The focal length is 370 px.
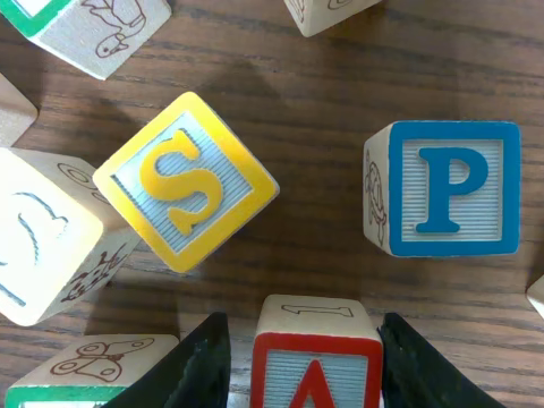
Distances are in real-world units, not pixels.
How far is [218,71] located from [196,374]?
8.2cm

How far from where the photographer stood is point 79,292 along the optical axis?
0.097m

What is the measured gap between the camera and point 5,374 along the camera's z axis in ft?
0.387

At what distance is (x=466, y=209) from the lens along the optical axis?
0.078m

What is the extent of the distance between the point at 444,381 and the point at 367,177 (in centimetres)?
5.5

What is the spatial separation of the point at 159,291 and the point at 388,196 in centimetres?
7.4

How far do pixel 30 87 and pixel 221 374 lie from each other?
9.9cm

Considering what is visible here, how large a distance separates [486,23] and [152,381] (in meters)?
0.127

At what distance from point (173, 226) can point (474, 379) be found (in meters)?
0.101

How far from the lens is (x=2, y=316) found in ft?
0.385

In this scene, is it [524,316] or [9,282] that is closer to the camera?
[9,282]

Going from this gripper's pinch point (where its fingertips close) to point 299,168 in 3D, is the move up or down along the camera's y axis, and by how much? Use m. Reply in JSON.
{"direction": "up", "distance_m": 0.044}

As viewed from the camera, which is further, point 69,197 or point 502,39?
point 502,39

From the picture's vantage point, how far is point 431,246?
79 millimetres

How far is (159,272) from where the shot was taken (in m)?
0.114

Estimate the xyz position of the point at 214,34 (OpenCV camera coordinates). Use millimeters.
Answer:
(-17, -50, 110)

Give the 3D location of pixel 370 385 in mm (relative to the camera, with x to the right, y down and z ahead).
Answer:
(22, 40, 79)

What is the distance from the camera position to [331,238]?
110 millimetres

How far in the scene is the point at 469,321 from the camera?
0.355ft

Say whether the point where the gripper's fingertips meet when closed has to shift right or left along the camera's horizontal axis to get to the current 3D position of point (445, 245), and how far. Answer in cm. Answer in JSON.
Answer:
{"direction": "right", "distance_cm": 3.2}

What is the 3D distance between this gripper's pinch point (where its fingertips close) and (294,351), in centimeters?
1.5

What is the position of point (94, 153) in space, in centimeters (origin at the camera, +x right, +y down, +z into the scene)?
(-5.3, -1.5, 11.4)

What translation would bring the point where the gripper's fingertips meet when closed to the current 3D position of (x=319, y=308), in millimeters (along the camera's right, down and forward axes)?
(6, -6, 3)

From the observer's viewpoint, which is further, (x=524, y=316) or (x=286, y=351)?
(x=524, y=316)

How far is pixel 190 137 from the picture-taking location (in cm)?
8.2
